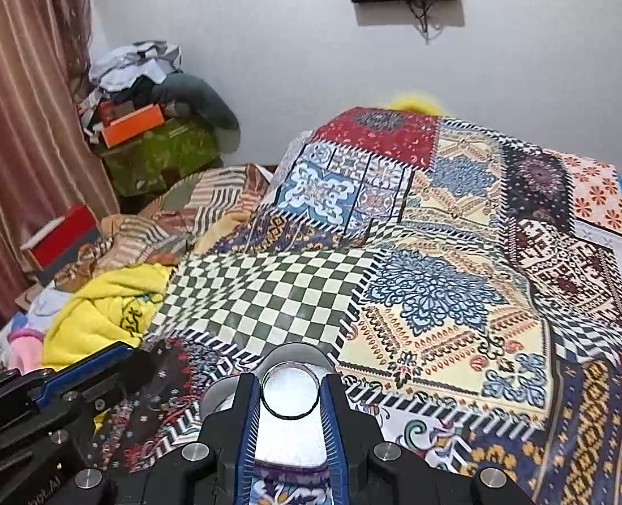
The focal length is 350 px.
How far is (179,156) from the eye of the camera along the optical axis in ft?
4.999

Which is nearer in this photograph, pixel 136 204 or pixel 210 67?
pixel 210 67

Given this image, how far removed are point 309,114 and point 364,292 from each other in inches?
55.07

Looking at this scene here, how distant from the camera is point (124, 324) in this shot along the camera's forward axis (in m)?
0.452

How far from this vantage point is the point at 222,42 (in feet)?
4.673

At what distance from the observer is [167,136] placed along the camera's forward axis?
144.7 centimetres

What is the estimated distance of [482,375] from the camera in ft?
0.723

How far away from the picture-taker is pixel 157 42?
1320mm

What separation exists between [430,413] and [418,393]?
0.017 m

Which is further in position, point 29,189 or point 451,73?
point 29,189

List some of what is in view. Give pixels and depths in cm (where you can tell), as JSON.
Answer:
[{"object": "dish", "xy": [296, 449], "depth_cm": 19.3}, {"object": "ring-shaped bangle", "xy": [291, 393]}]

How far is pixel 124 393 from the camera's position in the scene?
0.130 meters

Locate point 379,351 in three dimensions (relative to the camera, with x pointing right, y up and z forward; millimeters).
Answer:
(53, -75, 257)

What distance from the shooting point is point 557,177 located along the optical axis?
531mm

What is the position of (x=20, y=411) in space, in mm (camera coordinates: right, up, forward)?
(-134, -69, 106)

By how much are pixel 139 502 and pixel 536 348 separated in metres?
0.281

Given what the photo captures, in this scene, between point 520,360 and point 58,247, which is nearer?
point 520,360

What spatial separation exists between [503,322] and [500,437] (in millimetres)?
100
